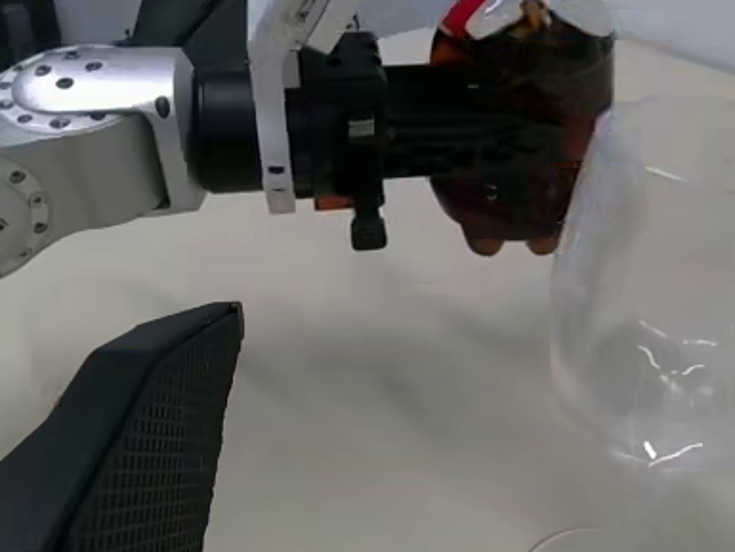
<question>Tell me if the point at (178,467) is farther away than the drink at pixel (529,102). True or false?</question>
<answer>False</answer>
<question>Distance of the point at (210,402) from the lens?</question>
<answer>From where the picture was taken, the point at (210,402) is about 3.6 inches away.</answer>
<question>Let me know the depth of the point at (153,484).</question>
<answer>In this image, the depth of the point at (153,484) is roughly 2.9 inches.</answer>
<question>Distance of the point at (69,86) relative to the drink at pixel (529,102)?</question>
<answer>The point at (69,86) lies at a distance from the drink at pixel (529,102) of about 6.3 inches.</answer>
<question>Which of the two, the point at (461,337) or the point at (12,88), is further from the camera?</question>
<answer>Ranking the point at (461,337) and the point at (12,88) by depth, the farther comes out as the point at (461,337).</answer>
<question>Give me the direct distance from the point at (461,337) to the point at (12,88).</question>
<answer>The point at (461,337) and the point at (12,88) are 8.9 inches apart.</answer>
